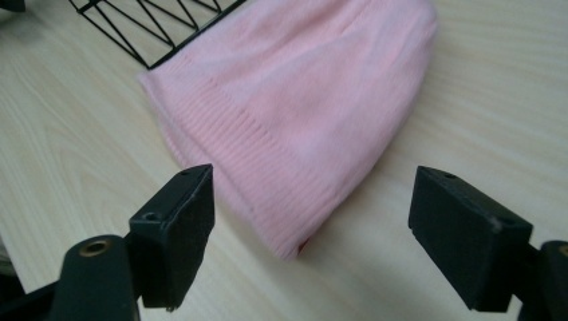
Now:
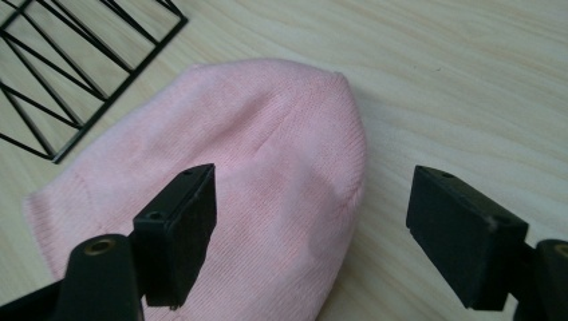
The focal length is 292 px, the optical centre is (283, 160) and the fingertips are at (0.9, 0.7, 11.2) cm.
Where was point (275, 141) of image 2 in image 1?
[358, 23]
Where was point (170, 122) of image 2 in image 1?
[278, 6]
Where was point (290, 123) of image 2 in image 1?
[370, 10]
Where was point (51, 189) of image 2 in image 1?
[162, 69]
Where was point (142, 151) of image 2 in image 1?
[249, 33]
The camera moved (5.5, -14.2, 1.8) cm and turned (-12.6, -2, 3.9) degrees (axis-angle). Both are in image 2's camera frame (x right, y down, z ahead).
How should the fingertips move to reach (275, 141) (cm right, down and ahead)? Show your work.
In image 1: (358, 23)
Lens distortion: small
With the camera's turn undone = (358, 23) rotated by (12.6, 2, -3.9) degrees = (368, -74)
Shift in y = -74 - 141 = -215 px
Pixels from centre = -74 - 160 = -234 px
Depth = (focal length * move down - pixels from centre * move ahead) / shift = (292 * (-14.2) - (-234) * 1.8) / (-215) = (-4146.4 - (-421.2)) / (-215) = -3725.2 / (-215) = 17.3 cm
Right of the camera = (x - centre x) * depth / focal length = (275 - 283) * 17.3 / 292 = -0.5 cm
Down from the camera = (y - centre y) * depth / focal length = (141 - 160) * 17.3 / 292 = -1.1 cm
From the fingertips = (right, down, depth) - fingertips = (-0.5, -1.1, 17.3) - (0.9, 0.7, 11.2) = (-1.4, -1.8, 6.1) cm
Is that point where the fingertips would close? no
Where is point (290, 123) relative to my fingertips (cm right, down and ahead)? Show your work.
In image 1: (370, 10)
Lens distortion: small
With the camera's turn undone = (370, 10) rotated by (12.6, 2, -3.9) degrees = (382, -93)
Shift in y = -93 - 123 = -216 px
Pixels from centre = -93 - 160 = -253 px
Depth = (focal length * move down - pixels from centre * move ahead) / shift = (292 * (-14.2) - (-253) * 1.8) / (-216) = (-4146.4 - (-455.4)) / (-216) = -3691 / (-216) = 17.1 cm
Right of the camera = (x - centre x) * depth / focal length = (290 - 283) * 17.1 / 292 = 0.4 cm
Down from the camera = (y - centre y) * depth / focal length = (123 - 160) * 17.1 / 292 = -2.2 cm
From the fingertips = (right, down, depth) - fingertips = (0.4, -2.2, 17.1) - (0.9, 0.7, 11.2) = (-0.5, -2.9, 5.9) cm
Is that point where the fingertips would close? no
